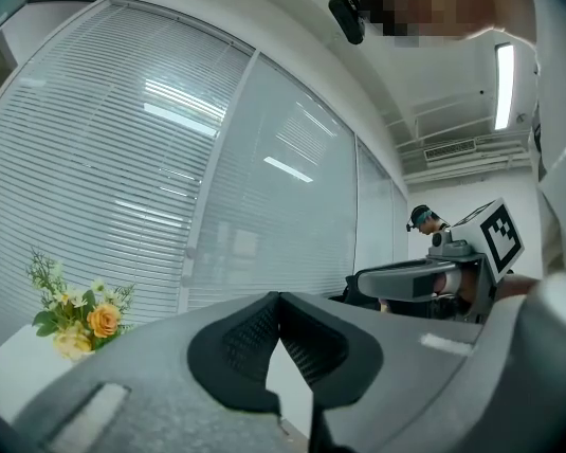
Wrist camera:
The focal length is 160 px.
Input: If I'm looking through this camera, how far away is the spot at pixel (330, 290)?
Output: It's about 95.6 centimeters away.
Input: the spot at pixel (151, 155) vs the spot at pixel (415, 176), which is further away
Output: The spot at pixel (415, 176).
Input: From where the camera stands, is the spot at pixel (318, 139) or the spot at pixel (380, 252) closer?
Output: The spot at pixel (318, 139) is nearer the lens.
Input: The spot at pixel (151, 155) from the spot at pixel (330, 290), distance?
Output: Estimated: 111.9 centimeters.
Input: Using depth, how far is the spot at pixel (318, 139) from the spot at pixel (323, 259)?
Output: 76.6 centimeters
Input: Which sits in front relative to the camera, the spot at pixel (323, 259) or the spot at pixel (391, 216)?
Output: That would be the spot at pixel (323, 259).
